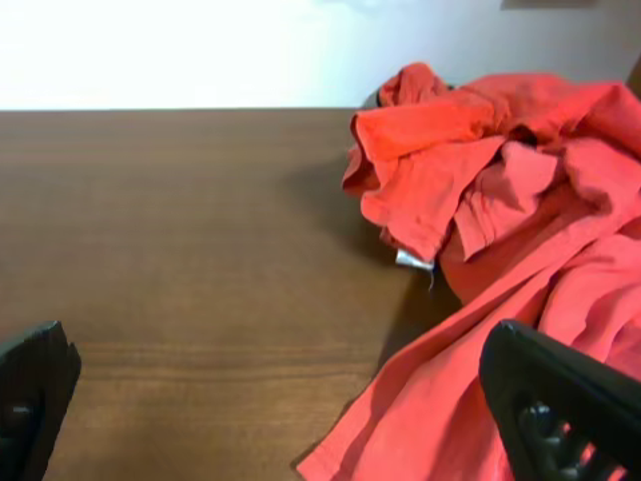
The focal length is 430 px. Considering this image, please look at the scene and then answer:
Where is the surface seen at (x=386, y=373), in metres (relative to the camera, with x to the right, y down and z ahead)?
(0.041, 0.085, 0.282)

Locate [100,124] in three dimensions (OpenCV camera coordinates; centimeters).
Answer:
(-28.2, -14.8, 52.7)

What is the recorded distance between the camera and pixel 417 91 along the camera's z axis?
544 mm

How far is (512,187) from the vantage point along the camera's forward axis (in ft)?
0.978

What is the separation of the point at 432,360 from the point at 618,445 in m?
0.196

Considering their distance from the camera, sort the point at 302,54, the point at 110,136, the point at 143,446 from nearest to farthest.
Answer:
the point at 143,446, the point at 110,136, the point at 302,54

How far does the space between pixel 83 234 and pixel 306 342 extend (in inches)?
8.71

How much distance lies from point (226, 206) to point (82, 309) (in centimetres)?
16.3

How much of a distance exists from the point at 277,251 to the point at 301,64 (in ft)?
0.984

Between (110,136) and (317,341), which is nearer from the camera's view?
(317,341)

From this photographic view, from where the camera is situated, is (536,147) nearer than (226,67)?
Yes

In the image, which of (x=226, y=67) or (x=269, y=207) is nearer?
(x=269, y=207)

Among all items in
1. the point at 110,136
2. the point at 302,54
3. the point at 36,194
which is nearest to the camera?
the point at 36,194

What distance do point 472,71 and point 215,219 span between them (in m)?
0.418

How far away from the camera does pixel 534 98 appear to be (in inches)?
13.23

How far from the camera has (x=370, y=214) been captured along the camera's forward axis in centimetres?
33.8

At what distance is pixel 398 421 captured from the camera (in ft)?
0.810

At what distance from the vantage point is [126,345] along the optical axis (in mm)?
280

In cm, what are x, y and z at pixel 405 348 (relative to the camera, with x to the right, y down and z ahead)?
(5.3, 6.8, 28.3)

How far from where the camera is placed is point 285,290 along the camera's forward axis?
0.335 m

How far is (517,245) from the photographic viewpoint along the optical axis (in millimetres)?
297

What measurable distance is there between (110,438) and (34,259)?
0.181 m

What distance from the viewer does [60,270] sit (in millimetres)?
326
